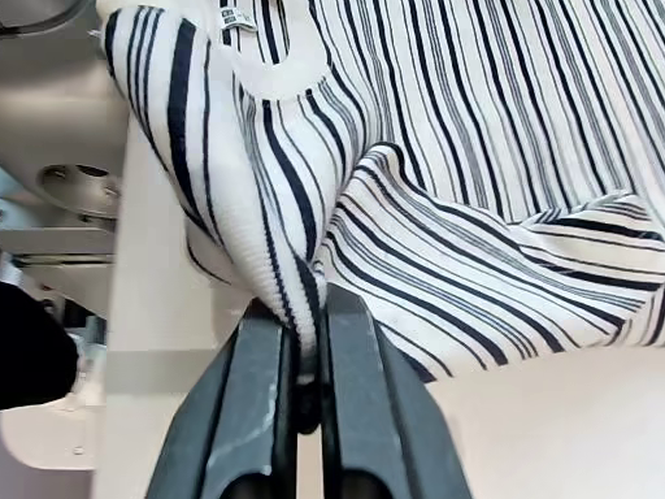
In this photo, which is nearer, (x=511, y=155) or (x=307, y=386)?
(x=307, y=386)

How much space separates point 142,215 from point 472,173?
13.8cm

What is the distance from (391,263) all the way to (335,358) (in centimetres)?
8.4

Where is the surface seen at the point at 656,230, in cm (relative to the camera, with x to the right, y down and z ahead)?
(12.8, -0.7, 16.3)

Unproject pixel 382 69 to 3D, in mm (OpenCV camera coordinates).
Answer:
(24, -87, 199)

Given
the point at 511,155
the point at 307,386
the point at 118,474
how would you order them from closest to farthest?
the point at 307,386, the point at 118,474, the point at 511,155

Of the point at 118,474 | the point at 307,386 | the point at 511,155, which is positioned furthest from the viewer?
the point at 511,155

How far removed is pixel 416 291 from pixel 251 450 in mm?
95

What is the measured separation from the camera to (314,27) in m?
0.203

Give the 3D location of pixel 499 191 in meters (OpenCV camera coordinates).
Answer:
(0.070, -0.024, 0.172)

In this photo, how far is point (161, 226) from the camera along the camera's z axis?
5.93 inches

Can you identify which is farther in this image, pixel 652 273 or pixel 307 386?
pixel 652 273

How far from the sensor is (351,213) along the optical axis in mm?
153

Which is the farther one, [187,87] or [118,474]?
[118,474]

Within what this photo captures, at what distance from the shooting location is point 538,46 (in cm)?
20.9

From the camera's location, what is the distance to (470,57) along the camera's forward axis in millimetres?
206

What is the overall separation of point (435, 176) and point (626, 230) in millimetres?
77

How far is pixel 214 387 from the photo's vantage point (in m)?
0.063

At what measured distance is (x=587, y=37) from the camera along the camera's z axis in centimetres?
21.1

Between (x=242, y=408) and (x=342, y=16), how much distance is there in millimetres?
209

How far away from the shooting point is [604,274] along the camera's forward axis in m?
0.156

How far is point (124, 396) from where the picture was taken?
5.36 inches

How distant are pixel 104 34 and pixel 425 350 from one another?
0.122 m
